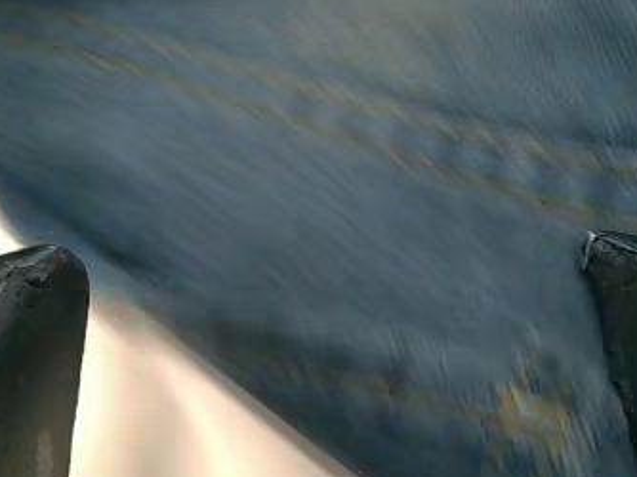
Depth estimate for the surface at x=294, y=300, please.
114 mm
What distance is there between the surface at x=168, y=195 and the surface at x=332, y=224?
30 mm
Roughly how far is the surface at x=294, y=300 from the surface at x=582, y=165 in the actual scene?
46 mm
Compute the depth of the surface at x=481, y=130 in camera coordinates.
113 mm
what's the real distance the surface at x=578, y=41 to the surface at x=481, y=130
19 mm
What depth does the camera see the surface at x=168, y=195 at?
128 mm
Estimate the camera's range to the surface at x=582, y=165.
105 mm
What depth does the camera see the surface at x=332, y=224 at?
116 mm
